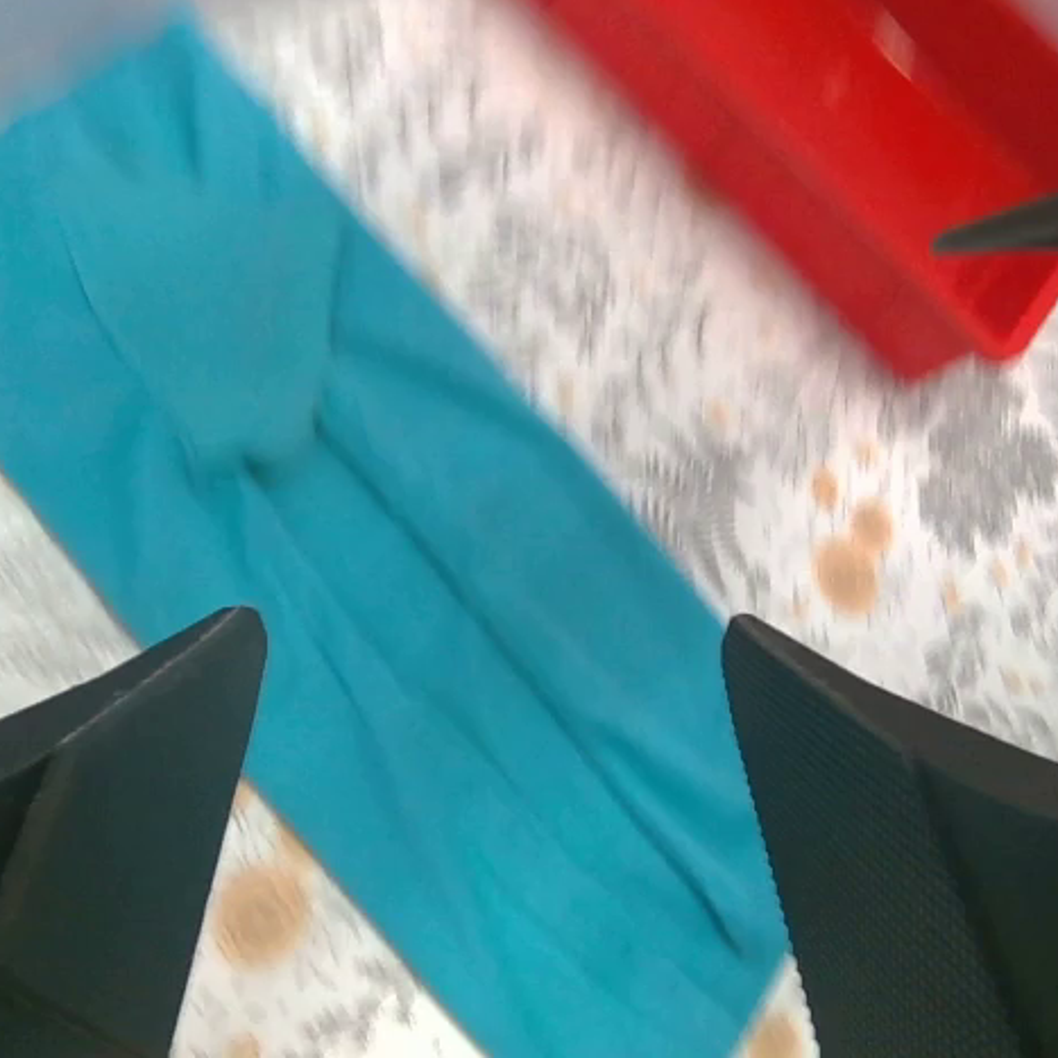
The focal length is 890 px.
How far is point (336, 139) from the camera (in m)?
0.501
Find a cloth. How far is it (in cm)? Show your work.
Pixel: (218, 388)
Endpoints: (1, 136), (749, 1007)
Span in the image = √((749 - 1)² + (1007 - 136)²) = 1148 px
Actual span ≈ 56.2 cm
Distance from the camera = focal length × actual span / span in the image = 890 × 56.2 / 1148 = 43.6 cm
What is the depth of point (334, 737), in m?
0.395
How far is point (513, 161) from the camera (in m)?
0.537
